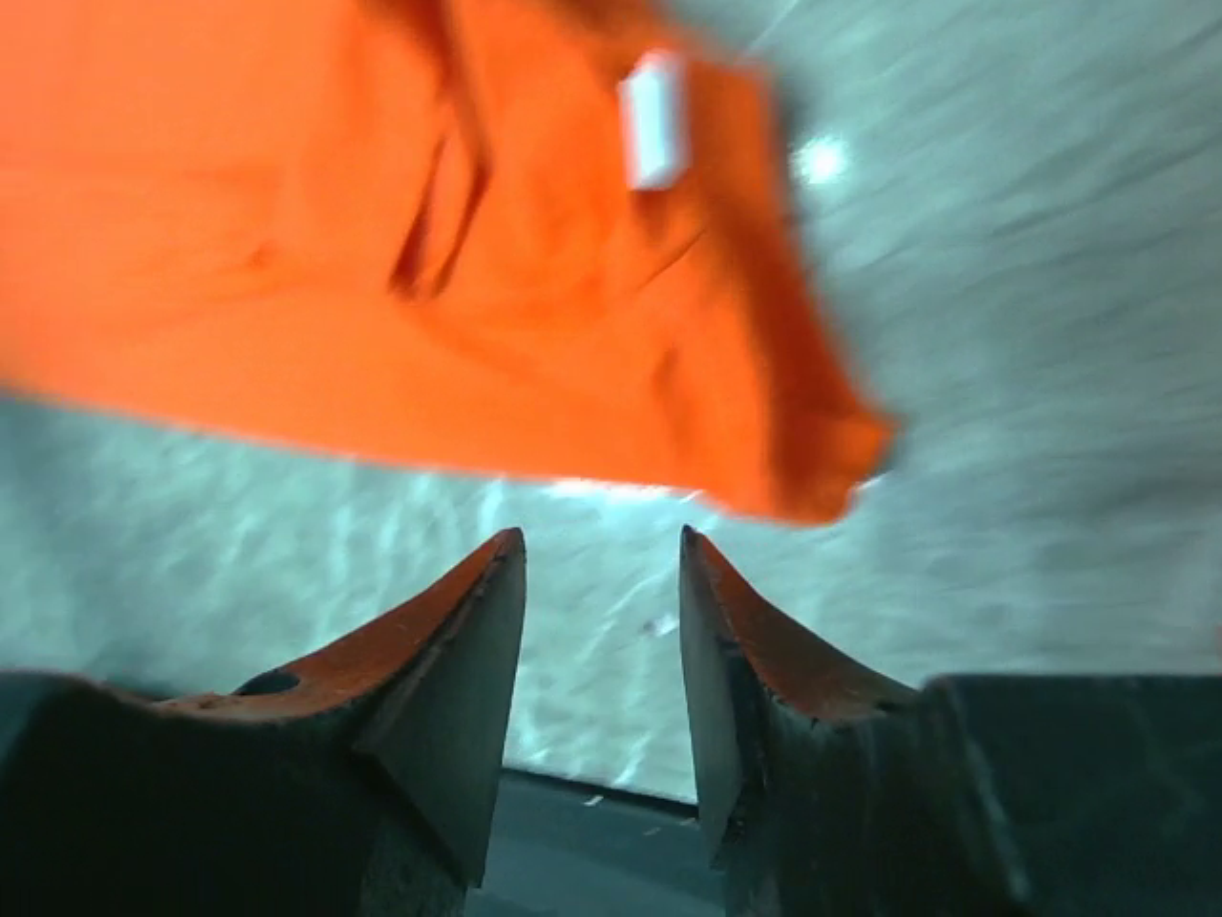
open gripper how much for the small white tag in m?
Answer:
0.016
depth of the orange cloth
I need it in m.
Answer:
0.261
how long is the small white tag actually, not in the image
I need it in m.
Answer:
0.033
Work out how far the small white tag is from the camera's viewpoint. I need it in m.
Answer:
0.183
I'd like to know the distance between the orange cloth at pixel x=346, y=228 and the small white tag at pixel x=652, y=106. I need it in m.
Answer:
0.130
